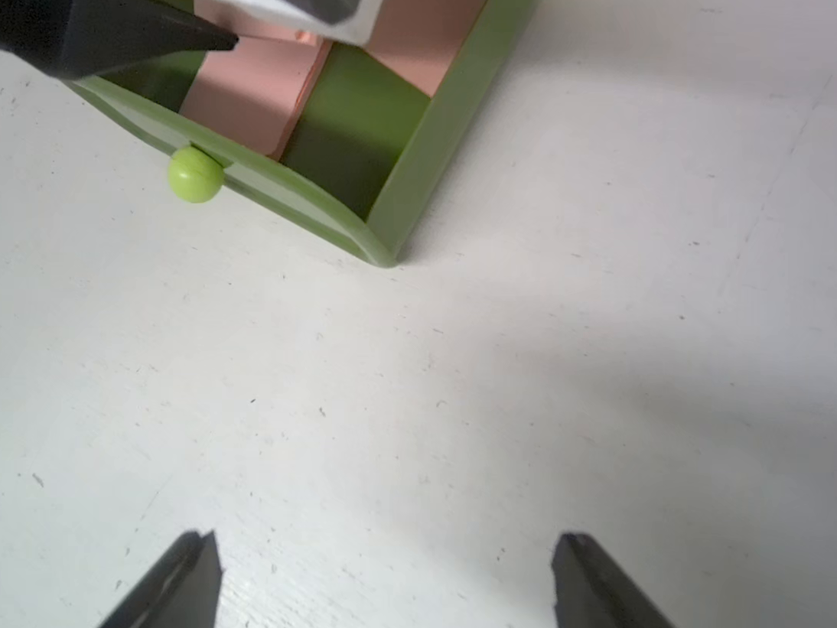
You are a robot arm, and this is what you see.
Needed: the hand-frame displacement taking the fingertips to the round knob. Report lengths in cm. -> left by 7.7, up by 2.2, forward by 14.9
